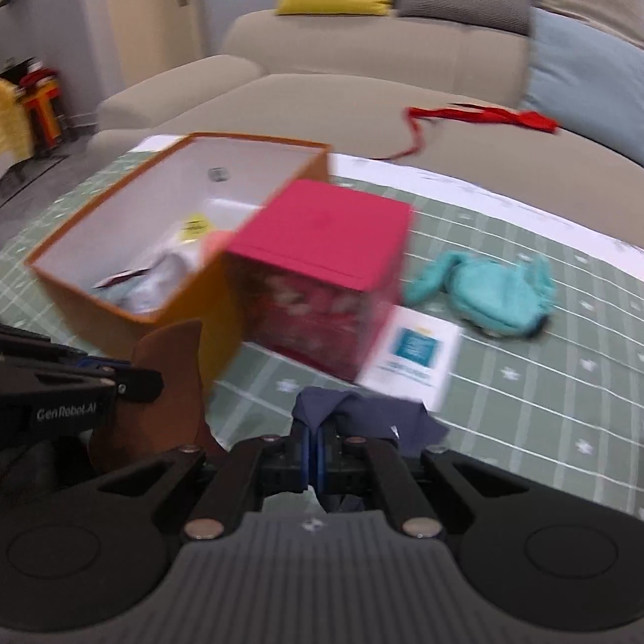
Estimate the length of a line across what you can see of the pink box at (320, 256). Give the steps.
Real span ≈ 16.4 cm
Edges: (280, 352), (349, 189)
Span in the image = √((349 − 280)² + (352 − 189)²) = 177 px
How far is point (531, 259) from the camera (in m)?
0.423
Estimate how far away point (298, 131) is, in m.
0.706
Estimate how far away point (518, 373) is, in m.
0.321
